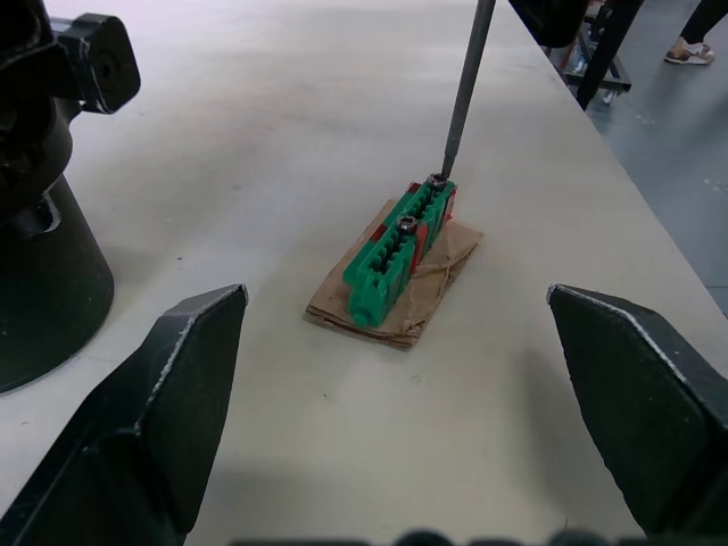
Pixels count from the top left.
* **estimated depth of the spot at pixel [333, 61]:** 8.4 inches
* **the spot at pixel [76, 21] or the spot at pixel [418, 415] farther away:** The spot at pixel [418, 415]
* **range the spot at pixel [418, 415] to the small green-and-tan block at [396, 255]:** 1.4 inches
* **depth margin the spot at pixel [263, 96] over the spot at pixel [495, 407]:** 3.6 inches
